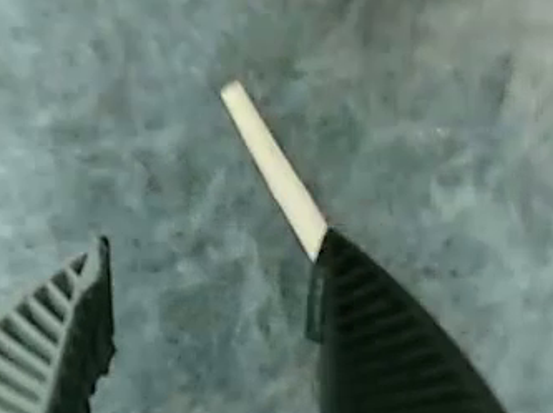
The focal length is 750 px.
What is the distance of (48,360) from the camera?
10.1cm

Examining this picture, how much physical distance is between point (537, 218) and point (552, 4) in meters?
0.044

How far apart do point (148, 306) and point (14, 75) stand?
0.167ft

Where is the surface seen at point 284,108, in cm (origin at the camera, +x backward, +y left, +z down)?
(-14.7, -0.2, -1.9)

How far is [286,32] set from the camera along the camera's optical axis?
0.145m

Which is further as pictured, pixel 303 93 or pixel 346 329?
pixel 303 93

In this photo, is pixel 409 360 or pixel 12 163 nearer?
pixel 409 360

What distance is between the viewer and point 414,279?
0.159m

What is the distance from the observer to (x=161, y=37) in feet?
0.461

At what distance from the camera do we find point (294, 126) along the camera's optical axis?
148mm

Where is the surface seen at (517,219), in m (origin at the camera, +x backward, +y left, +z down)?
(-0.163, -0.050, 0.003)

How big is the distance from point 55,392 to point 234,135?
0.213 ft

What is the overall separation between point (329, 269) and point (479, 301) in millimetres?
50

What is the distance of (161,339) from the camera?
14.5 centimetres

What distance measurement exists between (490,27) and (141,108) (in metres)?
0.072

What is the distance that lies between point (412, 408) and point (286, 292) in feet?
0.186

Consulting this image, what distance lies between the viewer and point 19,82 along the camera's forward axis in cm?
13.6

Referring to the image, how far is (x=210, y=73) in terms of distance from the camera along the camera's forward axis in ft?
0.469

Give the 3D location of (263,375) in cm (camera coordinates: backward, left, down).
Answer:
(-14.9, 0.3, 3.3)

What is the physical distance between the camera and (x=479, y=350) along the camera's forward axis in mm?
164
